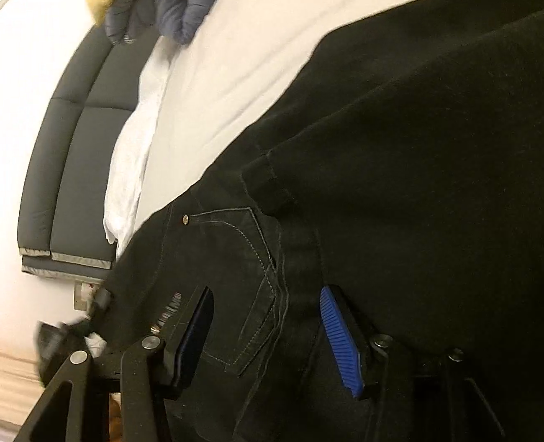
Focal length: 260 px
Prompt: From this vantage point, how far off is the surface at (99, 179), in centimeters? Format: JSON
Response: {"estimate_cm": 116.4}

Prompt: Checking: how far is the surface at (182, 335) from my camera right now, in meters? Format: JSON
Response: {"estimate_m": 0.079}

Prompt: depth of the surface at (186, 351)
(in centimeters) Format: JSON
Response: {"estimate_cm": 7.5}

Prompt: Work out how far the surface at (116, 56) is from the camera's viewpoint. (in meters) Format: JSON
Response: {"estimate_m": 1.083}

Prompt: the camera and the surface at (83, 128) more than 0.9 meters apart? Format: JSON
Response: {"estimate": true}

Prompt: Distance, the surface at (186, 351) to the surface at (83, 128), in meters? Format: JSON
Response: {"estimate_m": 1.555}

